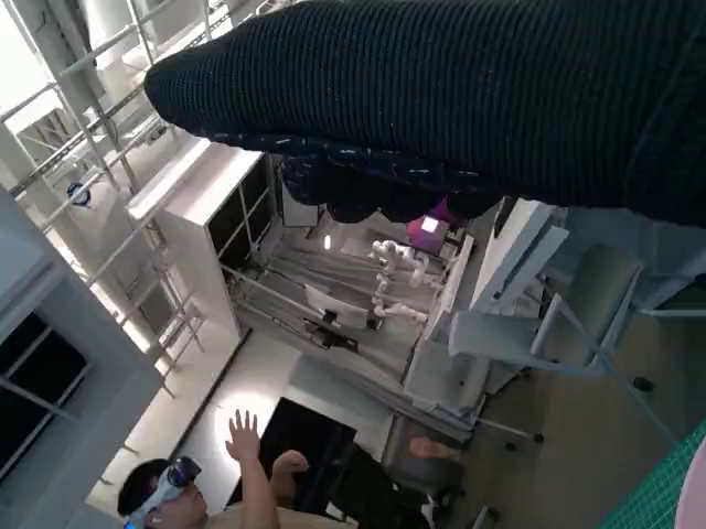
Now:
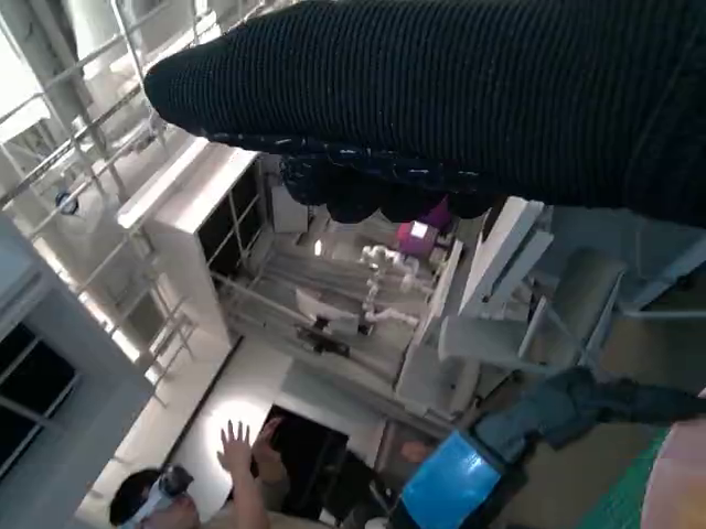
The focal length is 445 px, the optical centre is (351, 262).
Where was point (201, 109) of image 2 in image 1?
on the gripper
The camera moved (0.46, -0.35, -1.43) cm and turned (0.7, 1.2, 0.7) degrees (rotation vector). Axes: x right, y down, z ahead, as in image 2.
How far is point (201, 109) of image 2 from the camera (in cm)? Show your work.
Match in image 1: it moves with the camera, so can't triangulate
Depth by eye ≈ 8.4 cm
